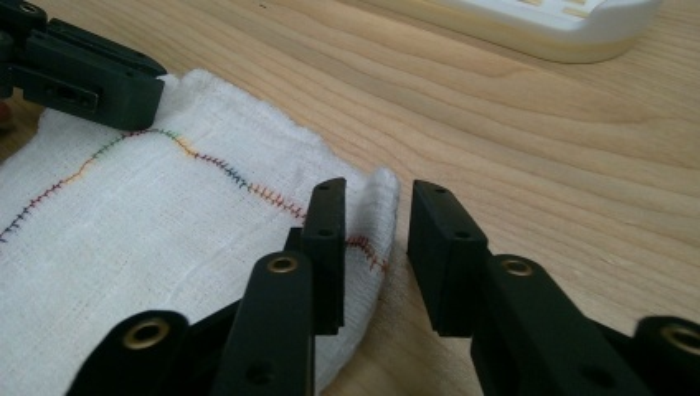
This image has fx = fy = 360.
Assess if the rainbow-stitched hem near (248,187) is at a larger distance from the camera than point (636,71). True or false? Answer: false
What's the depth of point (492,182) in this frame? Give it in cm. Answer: 12.4
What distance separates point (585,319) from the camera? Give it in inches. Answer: 2.2
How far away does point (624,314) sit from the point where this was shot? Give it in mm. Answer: 98
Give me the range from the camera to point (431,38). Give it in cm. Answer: 16.8
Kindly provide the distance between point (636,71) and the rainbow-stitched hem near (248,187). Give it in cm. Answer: 16.2
